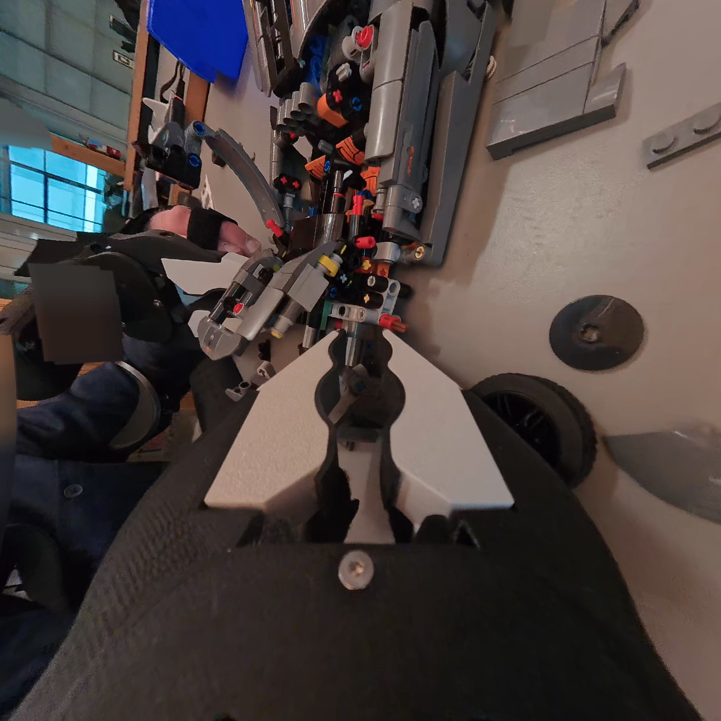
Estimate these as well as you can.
(1) Estimate the distance between the camera and the black tyre located at column 538, row 425.
Solution: approx. 9.7 centimeters
(2) What is the distance between pixel column 475, row 80 and the car located at column 394, row 163, measured point to point?
Solution: approx. 5.7 centimeters
(3) Camera distance of the black disc located at column 597, row 331?
Solution: approx. 9.6 centimeters
(4) Estimate the true distance between the black disc located at column 597, row 331 and pixel column 269, row 64.
Solution: approx. 18.1 centimeters
(5) I'd like to know which is nearer the camera: the car located at column 394, row 163 or pixel column 683, row 286.
Solution: pixel column 683, row 286
(6) If you stretched a string from the black tyre located at column 538, row 425 straight to pixel column 144, row 249, how long would it be?
Solution: approx. 24.1 centimeters
(7) Straight-line distance, pixel column 374, row 532 to pixel column 683, row 286?
Solution: approx. 16.4 centimeters
